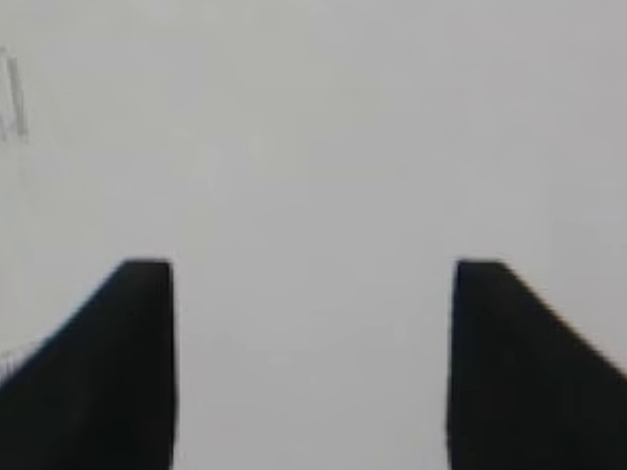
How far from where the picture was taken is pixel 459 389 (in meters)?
0.117

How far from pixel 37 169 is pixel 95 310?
291mm

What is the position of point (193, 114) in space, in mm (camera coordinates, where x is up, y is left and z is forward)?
(46, 46, 399)

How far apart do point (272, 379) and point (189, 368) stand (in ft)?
0.090

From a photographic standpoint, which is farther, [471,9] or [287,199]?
[471,9]

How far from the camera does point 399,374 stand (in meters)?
0.347

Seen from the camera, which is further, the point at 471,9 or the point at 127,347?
the point at 471,9

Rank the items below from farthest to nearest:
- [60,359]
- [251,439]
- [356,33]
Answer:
[356,33]
[251,439]
[60,359]

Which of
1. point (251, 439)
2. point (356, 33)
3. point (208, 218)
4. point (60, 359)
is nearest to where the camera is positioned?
point (60, 359)

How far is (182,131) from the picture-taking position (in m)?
0.394

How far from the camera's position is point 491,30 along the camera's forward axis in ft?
1.395

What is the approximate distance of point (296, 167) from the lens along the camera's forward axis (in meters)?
0.388

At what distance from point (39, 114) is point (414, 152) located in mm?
143

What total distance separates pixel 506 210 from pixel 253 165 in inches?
3.70

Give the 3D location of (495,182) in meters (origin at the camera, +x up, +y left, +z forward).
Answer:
(0.019, -0.067, 0.387)

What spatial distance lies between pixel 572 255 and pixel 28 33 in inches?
9.00

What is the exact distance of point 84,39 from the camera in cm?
41.6

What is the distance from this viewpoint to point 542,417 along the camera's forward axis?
0.285 ft

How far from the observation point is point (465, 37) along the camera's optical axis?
424 millimetres

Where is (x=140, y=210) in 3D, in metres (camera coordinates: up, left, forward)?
(0.009, 0.062, 0.375)

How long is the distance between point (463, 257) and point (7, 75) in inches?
7.45

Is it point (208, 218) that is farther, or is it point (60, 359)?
point (208, 218)

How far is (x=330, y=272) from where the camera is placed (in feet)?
1.200
